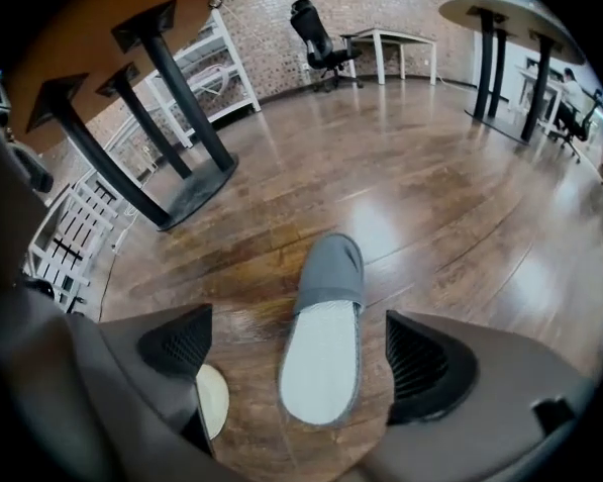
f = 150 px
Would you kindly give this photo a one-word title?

Workspace

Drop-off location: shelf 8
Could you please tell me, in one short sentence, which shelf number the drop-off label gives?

The label gives shelf 8.

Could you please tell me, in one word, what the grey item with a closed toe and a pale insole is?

Slipper

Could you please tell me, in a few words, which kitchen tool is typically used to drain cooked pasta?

A colander

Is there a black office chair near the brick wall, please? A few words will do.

Yes, there is.

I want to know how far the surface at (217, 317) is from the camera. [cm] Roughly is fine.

Approx. 29 cm

